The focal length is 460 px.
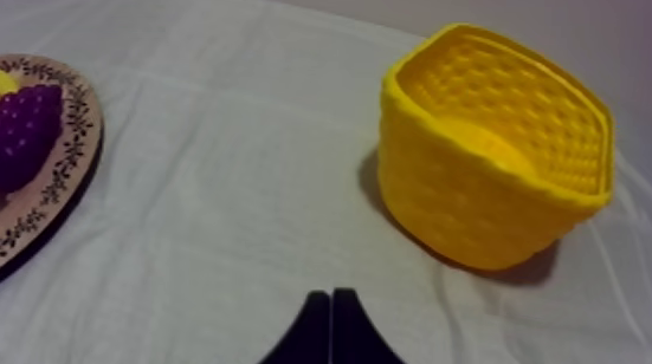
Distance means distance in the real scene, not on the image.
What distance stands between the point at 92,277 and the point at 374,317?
18.4cm

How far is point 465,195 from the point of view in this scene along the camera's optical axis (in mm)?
282

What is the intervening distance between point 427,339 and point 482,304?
56mm

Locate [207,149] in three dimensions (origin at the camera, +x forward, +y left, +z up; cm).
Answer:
(36.6, 9.6, 2.7)

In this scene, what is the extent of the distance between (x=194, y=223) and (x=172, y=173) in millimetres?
53

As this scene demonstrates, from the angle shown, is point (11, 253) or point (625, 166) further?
point (625, 166)

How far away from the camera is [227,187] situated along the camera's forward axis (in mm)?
342

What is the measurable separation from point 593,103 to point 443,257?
21.4cm

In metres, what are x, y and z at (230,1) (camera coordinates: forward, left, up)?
(0.565, 0.128, 0.238)

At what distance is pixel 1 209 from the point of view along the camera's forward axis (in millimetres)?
273

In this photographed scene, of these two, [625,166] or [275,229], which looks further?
[625,166]

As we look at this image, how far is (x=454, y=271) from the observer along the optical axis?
0.328 meters

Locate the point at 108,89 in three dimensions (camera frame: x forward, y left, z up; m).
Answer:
(0.399, 0.208, 0.090)

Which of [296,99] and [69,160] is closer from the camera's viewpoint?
[69,160]

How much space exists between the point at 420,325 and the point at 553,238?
0.111 metres

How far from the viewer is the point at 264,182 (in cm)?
35.2

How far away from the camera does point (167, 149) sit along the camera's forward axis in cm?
35.7

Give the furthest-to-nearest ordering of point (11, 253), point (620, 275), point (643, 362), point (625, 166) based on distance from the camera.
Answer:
point (625, 166)
point (620, 275)
point (643, 362)
point (11, 253)

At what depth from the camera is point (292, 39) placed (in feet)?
1.704

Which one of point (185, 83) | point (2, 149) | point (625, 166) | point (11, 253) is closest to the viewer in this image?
point (11, 253)

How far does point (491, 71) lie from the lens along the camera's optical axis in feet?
1.394

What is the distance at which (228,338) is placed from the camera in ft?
0.842

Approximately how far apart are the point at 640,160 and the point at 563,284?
307mm
